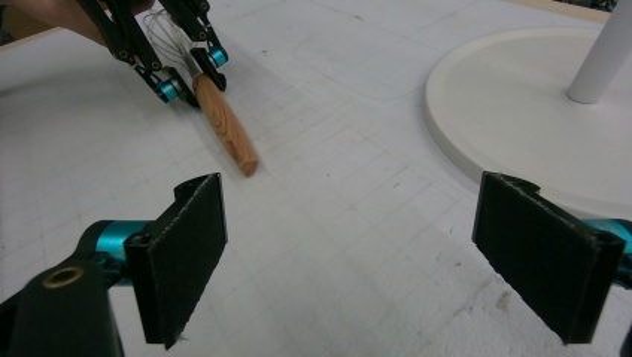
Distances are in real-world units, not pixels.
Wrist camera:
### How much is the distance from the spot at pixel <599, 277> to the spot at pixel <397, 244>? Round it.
Around 4 inches

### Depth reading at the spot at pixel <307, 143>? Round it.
Around 9 inches

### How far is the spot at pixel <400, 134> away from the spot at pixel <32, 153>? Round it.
Around 12 inches

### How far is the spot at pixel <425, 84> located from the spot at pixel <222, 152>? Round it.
Around 7 inches

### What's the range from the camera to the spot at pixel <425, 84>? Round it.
Around 11 inches

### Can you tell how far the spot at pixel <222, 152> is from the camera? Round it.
Around 10 inches

